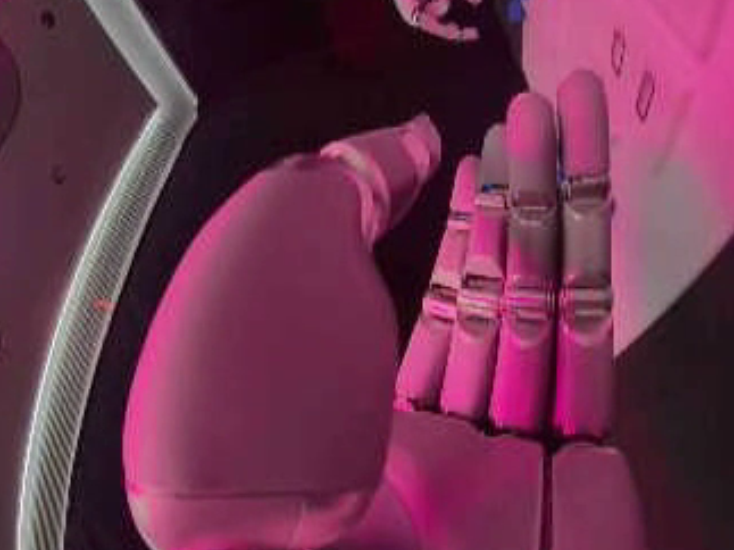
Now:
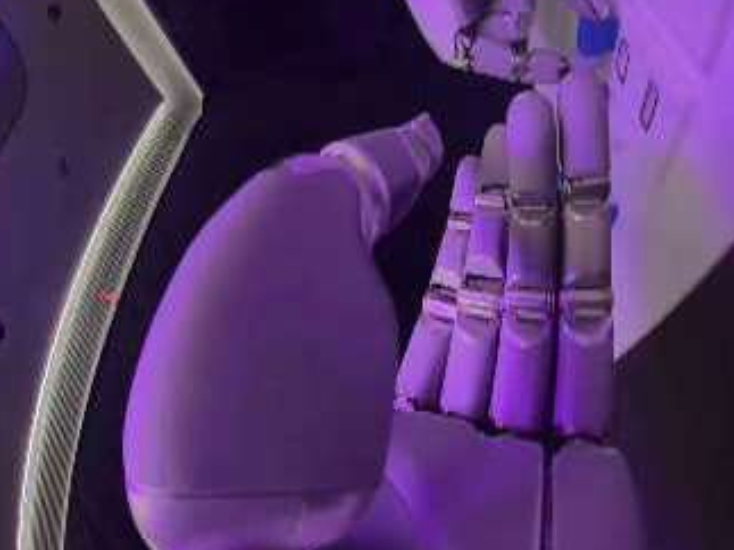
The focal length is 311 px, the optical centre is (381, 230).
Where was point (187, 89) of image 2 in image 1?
[181, 95]
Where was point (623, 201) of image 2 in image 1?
[621, 194]
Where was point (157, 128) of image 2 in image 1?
[153, 133]
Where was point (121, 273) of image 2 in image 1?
[119, 276]
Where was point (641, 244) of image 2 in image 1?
[640, 237]
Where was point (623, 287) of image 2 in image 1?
[622, 283]
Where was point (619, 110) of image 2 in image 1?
[616, 103]
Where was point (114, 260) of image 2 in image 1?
[111, 265]
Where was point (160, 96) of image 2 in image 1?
[154, 102]
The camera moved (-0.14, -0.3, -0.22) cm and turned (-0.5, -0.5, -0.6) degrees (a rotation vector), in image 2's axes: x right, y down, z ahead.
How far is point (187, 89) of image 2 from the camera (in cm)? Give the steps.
Same point in image 1: (181, 95)
Lens distortion: too large to triangulate
Estimated depth ~ 150.9 cm
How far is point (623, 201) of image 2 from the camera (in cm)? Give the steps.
Same point in image 1: (621, 194)
Lens distortion: too large to triangulate
Estimated depth ~ 18.7 cm
